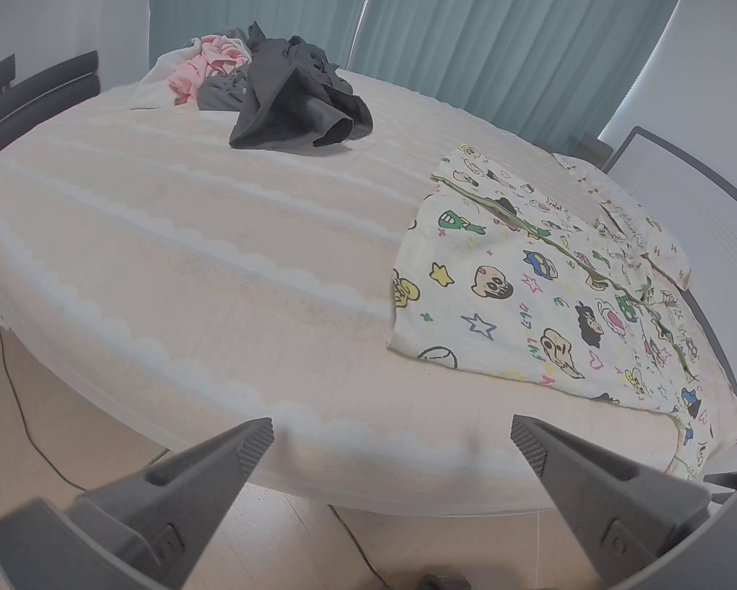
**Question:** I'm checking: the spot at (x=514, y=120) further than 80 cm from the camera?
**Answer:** Yep.

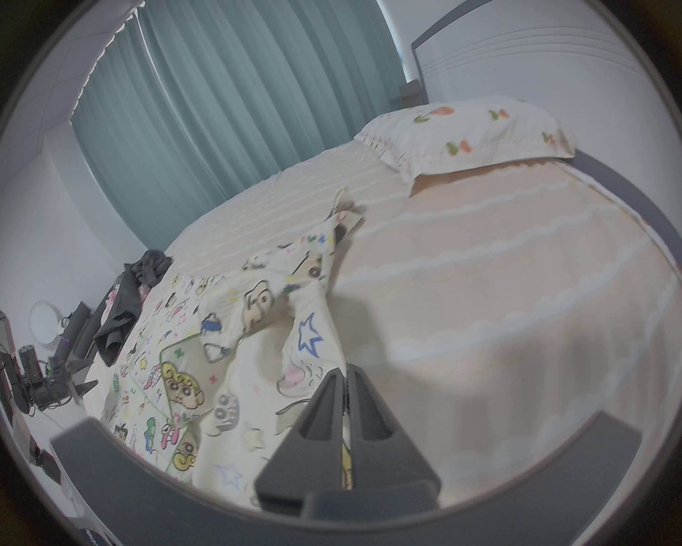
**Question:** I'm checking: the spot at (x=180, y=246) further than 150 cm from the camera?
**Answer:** Nope.

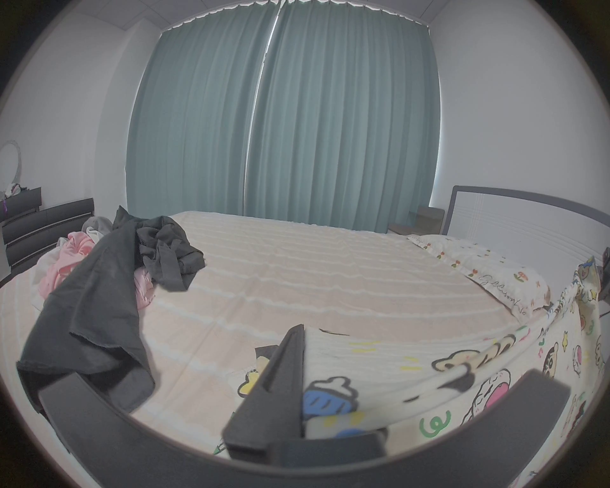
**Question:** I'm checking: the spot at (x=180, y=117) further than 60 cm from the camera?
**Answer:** Yep.

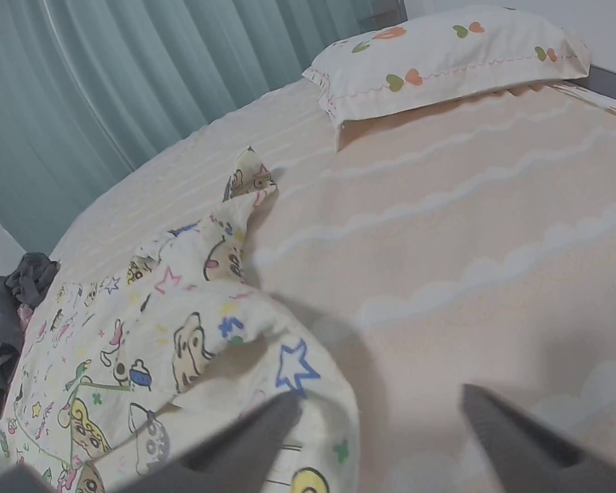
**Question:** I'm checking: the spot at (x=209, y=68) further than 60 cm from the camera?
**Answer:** Yep.

